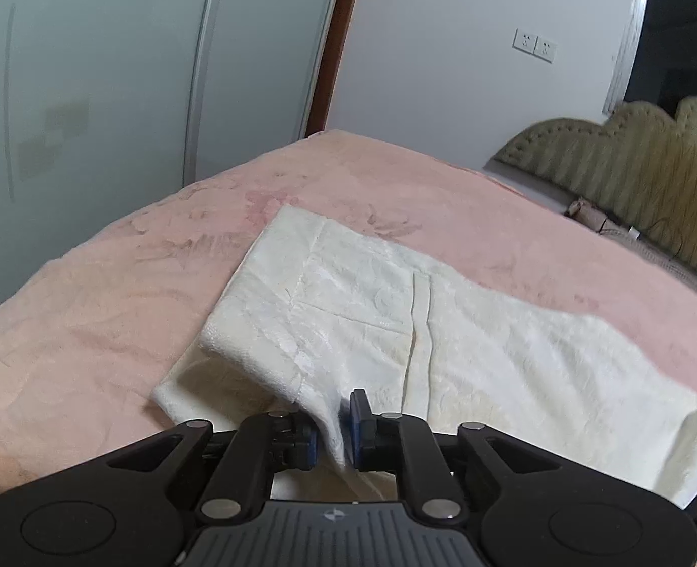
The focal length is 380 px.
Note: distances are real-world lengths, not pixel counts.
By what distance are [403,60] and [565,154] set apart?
78.5 cm

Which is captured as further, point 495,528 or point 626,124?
point 626,124

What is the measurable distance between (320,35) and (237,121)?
0.646 meters

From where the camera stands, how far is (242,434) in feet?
0.290

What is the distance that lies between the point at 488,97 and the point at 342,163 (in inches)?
47.66

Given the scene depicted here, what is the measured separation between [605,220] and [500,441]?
4.753 feet

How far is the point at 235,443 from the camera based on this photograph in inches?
3.27

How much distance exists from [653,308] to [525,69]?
49.92 inches

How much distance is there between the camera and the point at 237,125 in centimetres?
105.7

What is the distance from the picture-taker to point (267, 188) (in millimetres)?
353

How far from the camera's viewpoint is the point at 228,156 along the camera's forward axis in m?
1.066

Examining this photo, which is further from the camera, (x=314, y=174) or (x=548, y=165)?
(x=548, y=165)

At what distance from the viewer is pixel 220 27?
774mm

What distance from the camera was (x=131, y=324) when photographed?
182 millimetres

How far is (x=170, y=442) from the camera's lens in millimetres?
81

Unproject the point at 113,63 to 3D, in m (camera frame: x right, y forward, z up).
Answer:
(-0.444, 0.530, 0.442)

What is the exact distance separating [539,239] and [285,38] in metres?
1.097

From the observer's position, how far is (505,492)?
0.197ft

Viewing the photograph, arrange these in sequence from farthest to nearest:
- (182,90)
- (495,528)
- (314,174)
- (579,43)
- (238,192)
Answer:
(579,43) > (182,90) > (314,174) > (238,192) > (495,528)

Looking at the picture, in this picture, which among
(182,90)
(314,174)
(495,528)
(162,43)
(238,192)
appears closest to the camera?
(495,528)

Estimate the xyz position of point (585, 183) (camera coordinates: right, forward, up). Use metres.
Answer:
(0.995, 1.310, 0.438)

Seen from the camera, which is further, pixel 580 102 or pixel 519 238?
pixel 580 102

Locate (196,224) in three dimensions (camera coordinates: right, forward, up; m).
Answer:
(-0.122, 0.284, 0.049)
